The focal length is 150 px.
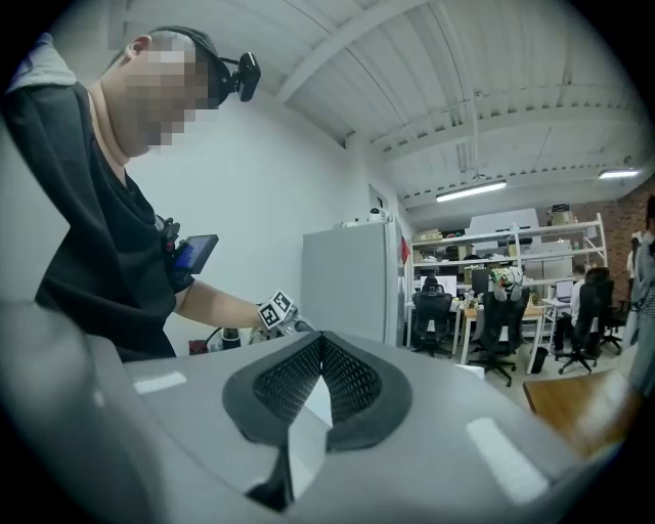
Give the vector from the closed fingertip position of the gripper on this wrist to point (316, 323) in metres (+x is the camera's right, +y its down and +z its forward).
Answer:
(-0.051, 0.325, 0.743)

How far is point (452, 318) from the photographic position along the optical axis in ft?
6.195

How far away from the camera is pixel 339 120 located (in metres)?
1.385

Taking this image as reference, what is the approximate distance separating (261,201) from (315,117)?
127.8 centimetres

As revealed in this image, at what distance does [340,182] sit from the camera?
149.7 cm

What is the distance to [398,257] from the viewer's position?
2.283 ft

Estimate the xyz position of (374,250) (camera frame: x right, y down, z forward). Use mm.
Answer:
(223, -37, 715)

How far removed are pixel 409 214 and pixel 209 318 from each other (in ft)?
12.695

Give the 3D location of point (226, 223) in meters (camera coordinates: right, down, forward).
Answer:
(-0.548, -0.189, 0.754)

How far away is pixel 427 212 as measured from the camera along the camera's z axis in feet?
9.898

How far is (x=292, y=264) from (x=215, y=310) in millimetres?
699

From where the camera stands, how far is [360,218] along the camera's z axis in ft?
4.604

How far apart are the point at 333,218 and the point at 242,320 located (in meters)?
1.158

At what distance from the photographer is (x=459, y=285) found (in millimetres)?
2116

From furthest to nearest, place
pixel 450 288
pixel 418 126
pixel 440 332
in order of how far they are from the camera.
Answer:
pixel 450 288, pixel 440 332, pixel 418 126

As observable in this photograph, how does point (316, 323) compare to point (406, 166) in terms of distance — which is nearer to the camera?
point (316, 323)

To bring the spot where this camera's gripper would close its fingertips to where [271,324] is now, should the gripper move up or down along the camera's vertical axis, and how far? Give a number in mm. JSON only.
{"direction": "down", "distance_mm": 129}

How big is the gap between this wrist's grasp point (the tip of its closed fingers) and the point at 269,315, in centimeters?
33.5

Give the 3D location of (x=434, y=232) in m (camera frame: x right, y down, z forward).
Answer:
(1.966, -0.462, 2.493)

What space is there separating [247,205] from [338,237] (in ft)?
1.884

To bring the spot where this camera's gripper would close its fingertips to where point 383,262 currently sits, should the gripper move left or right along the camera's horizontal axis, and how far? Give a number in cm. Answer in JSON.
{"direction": "right", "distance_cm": 26.4}

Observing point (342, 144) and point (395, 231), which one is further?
point (342, 144)

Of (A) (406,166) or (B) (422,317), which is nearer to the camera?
(B) (422,317)

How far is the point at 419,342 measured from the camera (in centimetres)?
198.1

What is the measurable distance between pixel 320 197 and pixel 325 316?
96.7 centimetres

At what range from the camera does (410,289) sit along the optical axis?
8.854 feet

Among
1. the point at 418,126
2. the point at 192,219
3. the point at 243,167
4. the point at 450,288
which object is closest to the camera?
the point at 192,219
